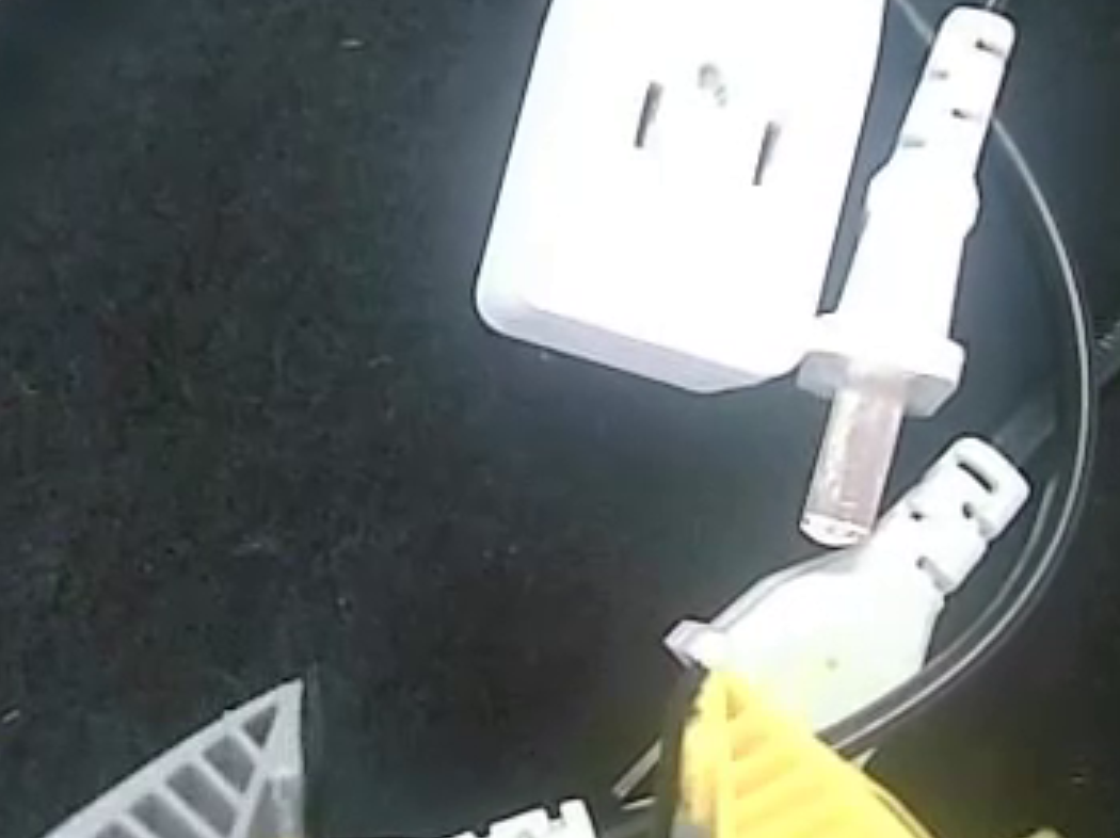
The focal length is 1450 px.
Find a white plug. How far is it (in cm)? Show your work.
Position in the image: (692, 110)
Endpoints: (542, 35), (862, 115)
Size in pixels = sqrt((862 - 542)^2 + (115 - 35)^2) = 330 px
Actual size ≈ 3.1 cm
Depth = focal length * actual size / size in pixels = 1450 * 3.1 / 330 = 13.6 cm
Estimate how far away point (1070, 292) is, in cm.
15.5
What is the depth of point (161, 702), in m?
0.149
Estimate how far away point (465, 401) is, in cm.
15.2
